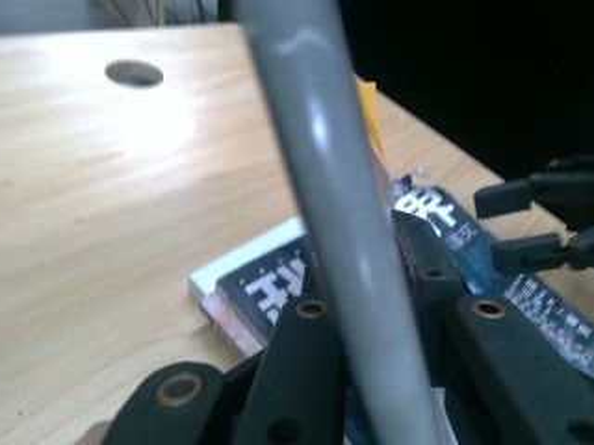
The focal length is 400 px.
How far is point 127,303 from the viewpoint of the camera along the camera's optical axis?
0.761 feet

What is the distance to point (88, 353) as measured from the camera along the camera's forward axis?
20.9 cm

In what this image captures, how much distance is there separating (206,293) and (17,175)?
6.21 inches

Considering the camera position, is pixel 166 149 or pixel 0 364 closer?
pixel 0 364

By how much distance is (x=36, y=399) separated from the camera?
7.52 inches

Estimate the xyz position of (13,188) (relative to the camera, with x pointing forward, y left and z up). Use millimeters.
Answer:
(270, 177, 22)

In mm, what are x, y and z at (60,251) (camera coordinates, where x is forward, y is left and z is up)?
(246, 136, -17)

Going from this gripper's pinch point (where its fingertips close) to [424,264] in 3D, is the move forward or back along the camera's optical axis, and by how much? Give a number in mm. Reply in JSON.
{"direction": "back", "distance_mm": 30}

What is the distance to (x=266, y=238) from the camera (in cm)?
26.3

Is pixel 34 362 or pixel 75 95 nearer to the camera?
pixel 34 362

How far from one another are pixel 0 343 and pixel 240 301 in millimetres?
113

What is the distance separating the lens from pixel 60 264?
0.240m

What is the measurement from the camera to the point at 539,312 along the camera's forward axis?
257 millimetres

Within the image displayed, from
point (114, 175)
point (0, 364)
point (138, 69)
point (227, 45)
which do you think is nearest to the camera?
point (0, 364)

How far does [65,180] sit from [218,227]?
105mm

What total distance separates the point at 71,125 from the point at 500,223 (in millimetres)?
377

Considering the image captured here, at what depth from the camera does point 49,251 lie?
244mm

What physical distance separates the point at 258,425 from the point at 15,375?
0.196m

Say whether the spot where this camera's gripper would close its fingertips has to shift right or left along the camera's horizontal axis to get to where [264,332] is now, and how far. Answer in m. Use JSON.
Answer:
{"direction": "left", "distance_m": 0.036}

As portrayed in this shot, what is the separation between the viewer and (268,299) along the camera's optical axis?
0.702 ft

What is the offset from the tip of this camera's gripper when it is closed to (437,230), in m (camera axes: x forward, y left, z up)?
(0.175, -0.082, 0.001)

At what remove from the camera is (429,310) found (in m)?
0.078

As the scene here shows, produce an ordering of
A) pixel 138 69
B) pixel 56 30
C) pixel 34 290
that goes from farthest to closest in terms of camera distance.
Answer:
pixel 56 30 → pixel 138 69 → pixel 34 290

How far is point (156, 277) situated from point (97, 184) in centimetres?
8.9

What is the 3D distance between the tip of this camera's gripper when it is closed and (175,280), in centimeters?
16.7

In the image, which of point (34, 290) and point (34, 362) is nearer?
point (34, 362)

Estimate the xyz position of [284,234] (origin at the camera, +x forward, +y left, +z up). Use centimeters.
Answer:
(26.7, 0.7, -0.8)
